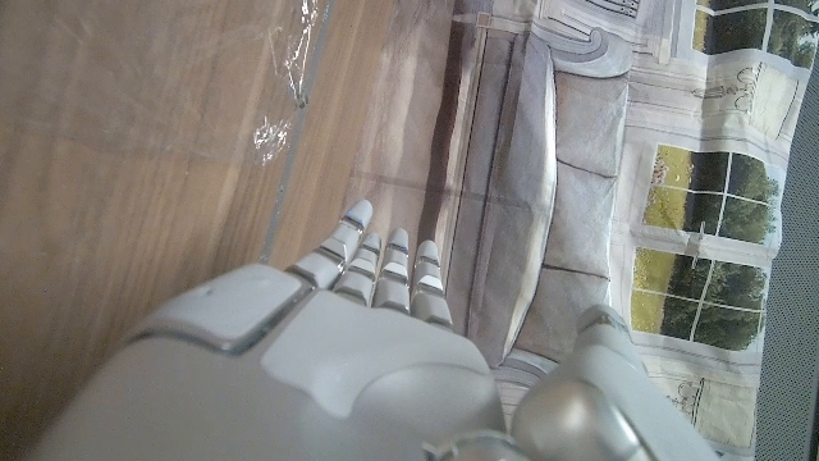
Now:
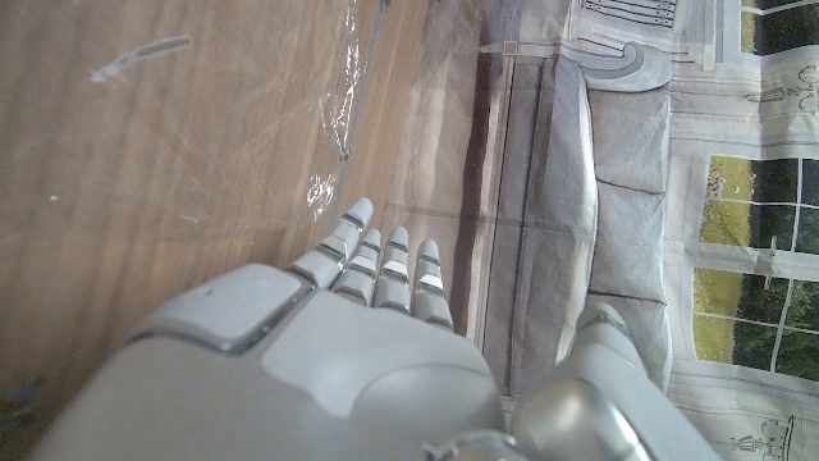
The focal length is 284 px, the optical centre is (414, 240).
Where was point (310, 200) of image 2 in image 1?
[257, 142]
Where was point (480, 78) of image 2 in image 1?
[452, 48]
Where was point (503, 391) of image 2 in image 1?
hidden
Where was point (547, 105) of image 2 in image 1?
[515, 82]
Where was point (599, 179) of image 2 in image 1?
[559, 160]
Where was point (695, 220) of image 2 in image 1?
[640, 204]
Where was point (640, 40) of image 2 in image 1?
[606, 27]
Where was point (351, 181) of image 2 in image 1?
[309, 135]
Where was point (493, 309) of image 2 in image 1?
[453, 280]
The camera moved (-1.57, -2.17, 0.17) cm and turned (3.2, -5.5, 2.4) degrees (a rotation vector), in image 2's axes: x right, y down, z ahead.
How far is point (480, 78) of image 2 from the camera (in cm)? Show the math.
In image 1: (452, 48)
Lens distortion: small, but non-square pixels can throw off triangulation
Estimated depth ~ 55.1 cm
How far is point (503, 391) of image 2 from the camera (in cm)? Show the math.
In image 1: hidden, so can't triangulate
Estimated depth ~ 50.8 cm
